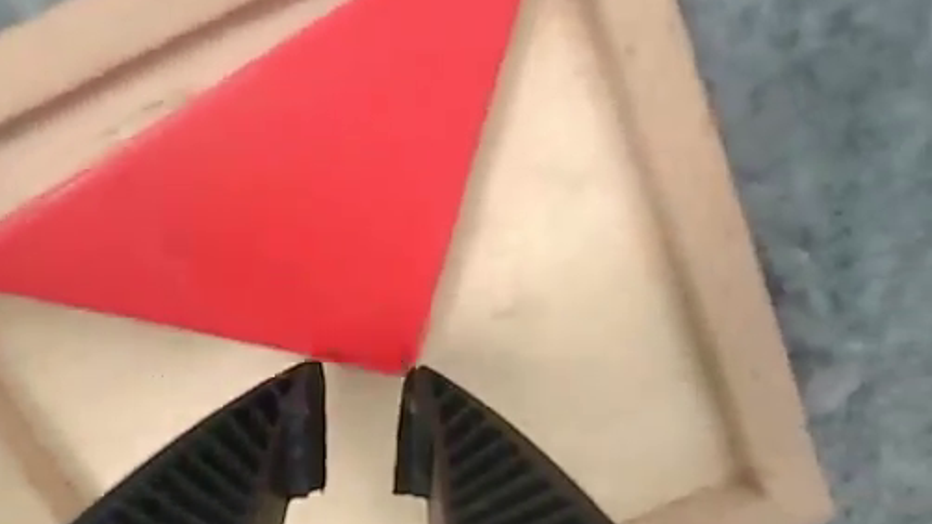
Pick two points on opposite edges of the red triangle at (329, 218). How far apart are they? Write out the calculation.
Actual size ≈ 4.9 cm
Edges: (237, 72), (417, 357)
Size in pixels = √((417 − 237)² + (357 − 72)²) = 337 px
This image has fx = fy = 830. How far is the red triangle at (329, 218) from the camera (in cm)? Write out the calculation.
Depth = focal length × actual size ÷ size in pixels = 830 × 4.9 ÷ 337 = 12.1 cm
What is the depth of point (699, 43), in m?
0.12
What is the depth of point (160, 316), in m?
0.12
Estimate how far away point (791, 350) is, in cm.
13.9
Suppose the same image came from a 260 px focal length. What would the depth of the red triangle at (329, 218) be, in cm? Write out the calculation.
Depth = focal length × actual size ÷ size in pixels = 260 × 4.9 ÷ 337 = 3.8 cm
